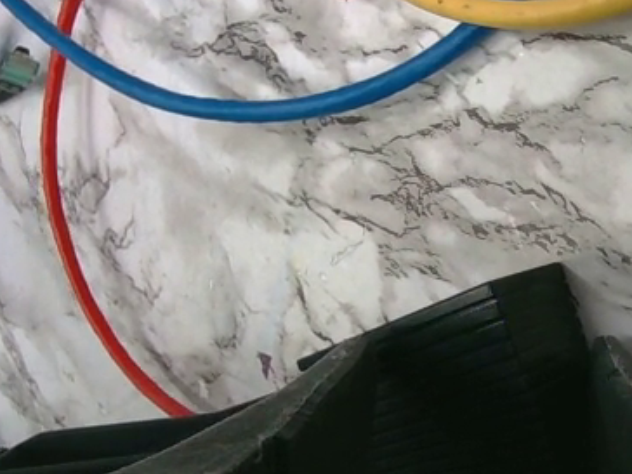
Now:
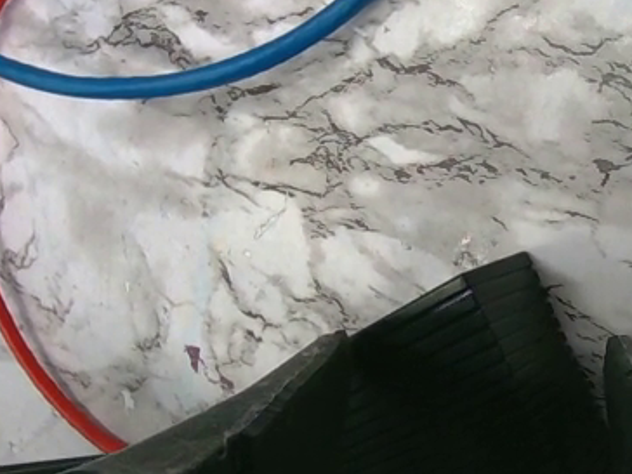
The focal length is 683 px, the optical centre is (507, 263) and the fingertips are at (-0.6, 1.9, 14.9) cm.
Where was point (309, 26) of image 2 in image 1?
[402, 72]
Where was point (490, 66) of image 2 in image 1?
[581, 137]
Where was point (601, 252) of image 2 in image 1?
out of view
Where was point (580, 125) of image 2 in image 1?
out of view
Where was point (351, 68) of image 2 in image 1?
[440, 114]
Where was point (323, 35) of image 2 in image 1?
[415, 81]
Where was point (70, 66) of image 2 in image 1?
[176, 67]
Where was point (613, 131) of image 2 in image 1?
out of view
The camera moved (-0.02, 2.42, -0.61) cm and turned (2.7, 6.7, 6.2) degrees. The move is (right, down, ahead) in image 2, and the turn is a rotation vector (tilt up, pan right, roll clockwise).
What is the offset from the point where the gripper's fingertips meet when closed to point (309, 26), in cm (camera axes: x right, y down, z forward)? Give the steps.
Same point in image 1: (402, 72)
Lens distortion: small
Without the rotation = (402, 72) rotated by (-2.7, -6.7, -6.2) degrees = (301, 119)
Disparity in y = 119 − 26 = 93 px
Pixels from centre = 119 − 263 = -144 px
Depth = (focal length × move down − pixels from centre × move ahead) / disparity = (683 × 2.42 − (-144) × (-0.61)) / 93 = (1652.86 − 87.84) / 93 = 1565.02 / 93 = 16.8 cm
Right of the camera = (x − centre x) × depth / focal length = (309 − 507) × 16.8 / 683 = -4.9 cm
Down from the camera = (y − centre y) × depth / focal length = (26 − 263) × 16.8 / 683 = -5.8 cm
From the fingertips = (right, down, depth) − fingertips = (-4.9, -5.8, 16.8) − (-0.6, 1.9, 14.9) = (-4.3, -7.7, 1.9) cm
Is that point where the fingertips would close? no
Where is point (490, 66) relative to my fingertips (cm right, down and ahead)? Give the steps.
Same point in image 1: (581, 137)
Lens distortion: small
Without the rotation = (581, 137) rotated by (-2.7, -6.7, -6.2) degrees = (489, 168)
Disparity in y = 168 − 66 = 102 px
Pixels from centre = 168 − 263 = -95 px
Depth = (focal length × move down − pixels from centre × move ahead) / disparity = (683 × 2.42 − (-95) × (-0.61)) / 102 = (1652.86 − 57.95) / 102 = 1594.91 / 102 = 15.6 cm
Right of the camera = (x − centre x) × depth / focal length = (490 − 507) × 15.6 / 683 = -0.4 cm
Down from the camera = (y − centre y) × depth / focal length = (66 − 263) × 15.6 / 683 = -4.5 cm
From the fingertips = (right, down, depth) − fingertips = (-0.4, -4.5, 15.6) − (-0.6, 1.9, 14.9) = (0.2, -6.4, 0.7) cm
Is that point where the fingertips would close? no
